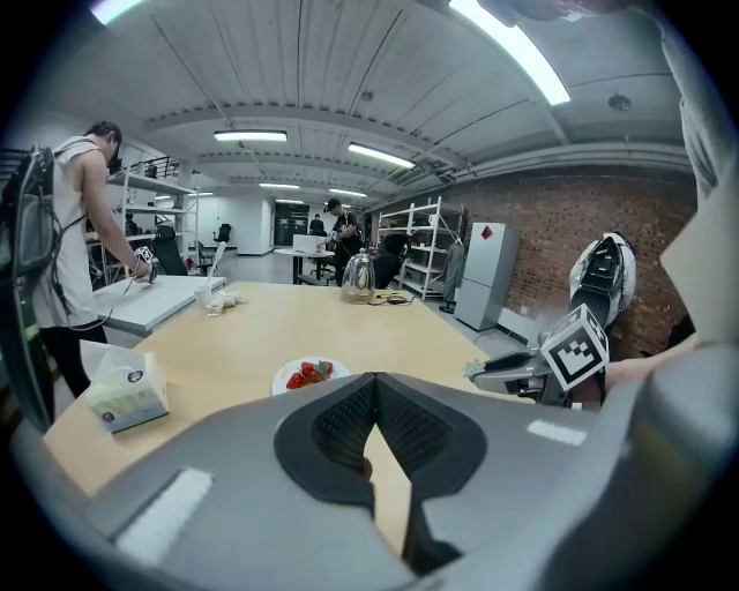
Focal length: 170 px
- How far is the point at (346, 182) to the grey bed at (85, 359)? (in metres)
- I'd need a view that shows the grey bed, and this one doesn't.
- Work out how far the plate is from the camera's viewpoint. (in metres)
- About 0.29 metres
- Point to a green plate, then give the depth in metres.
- No green plate in view, so I can't say.
